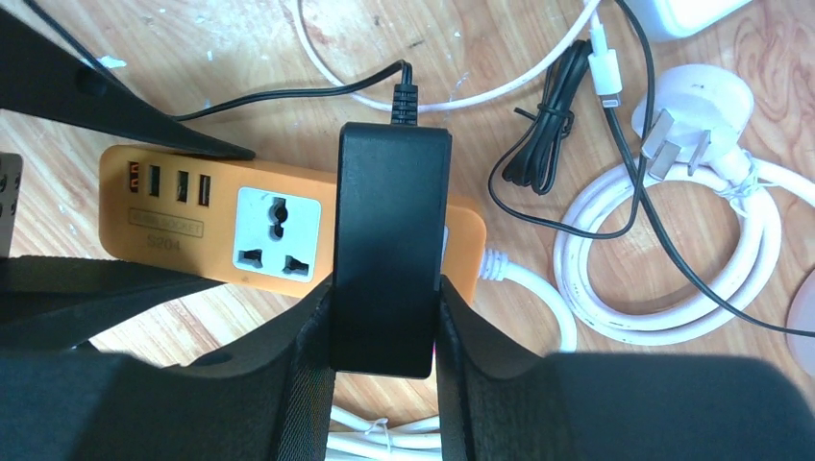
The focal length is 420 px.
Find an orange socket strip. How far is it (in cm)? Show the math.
Position in the image: (168, 194)
Endpoints: (204, 277), (226, 162)
Size in pixels = √((226 - 204)² + (277 - 162)²) = 117 px
Actual size ≈ 4.8 cm
Depth = focal length × actual size / size in pixels = 420 × 4.8 / 117 = 17.2 cm
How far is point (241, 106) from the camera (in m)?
0.185
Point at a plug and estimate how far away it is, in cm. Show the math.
Position in the image: (703, 108)
Endpoints: (696, 167), (701, 64)
Size in pixels = √((701 - 696)² + (167 - 64)²) = 103 px
Actual size ≈ 3.6 cm
Depth = focal length × actual size / size in pixels = 420 × 3.6 / 103 = 14.7 cm
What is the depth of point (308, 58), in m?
0.176
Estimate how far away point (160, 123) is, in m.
0.137
